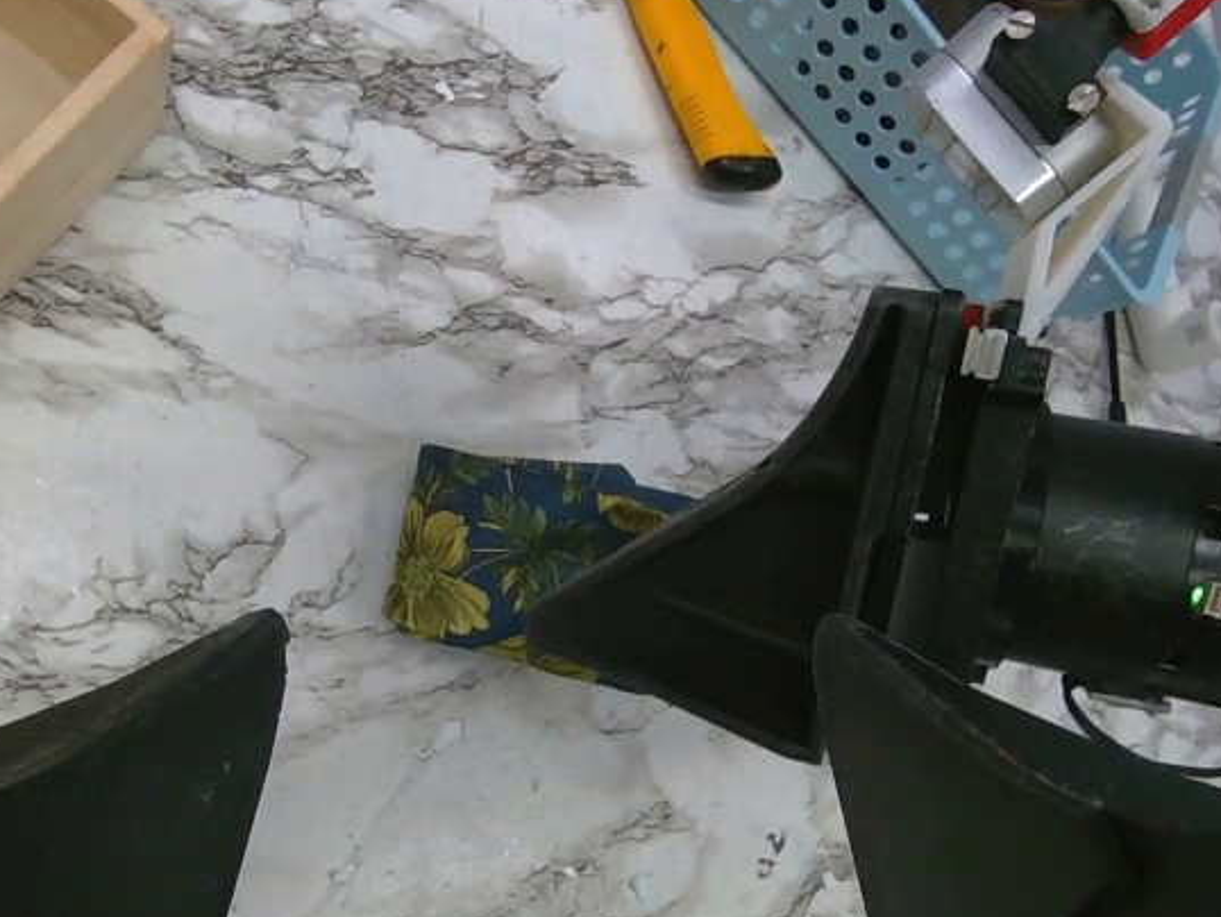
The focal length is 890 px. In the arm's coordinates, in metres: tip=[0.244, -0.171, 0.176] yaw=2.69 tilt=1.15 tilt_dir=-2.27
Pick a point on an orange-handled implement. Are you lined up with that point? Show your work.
Orange-handled implement: at (691, 69)
Spot straight below the gripper: (323, 674)
Offset right in the picture ~ 0.134 m
Offset up in the picture ~ 0.260 m
Picture right, in the arm's axes = (cos(yaw), sin(yaw)) = (cos(2.69), sin(2.69)) = (-0.900, 0.436)
Picture up, in the arm's axes = (-sin(yaw), cos(yaw)) = (-0.436, -0.900)
Move = offset right * picture right + offset up * picture up = 0.134 * (-0.900, 0.436) + 0.260 * (-0.436, -0.900) = (-0.234, -0.176) m
Goal = tip + move = (0.244, -0.171) + (-0.234, -0.176) = (0.010, -0.347) m
Distance to move = sqrt((-0.234)**2 + (-0.176)**2) = 0.293 m
Lined up (within 0.02 m)? 0.293 >= 0.02, so no
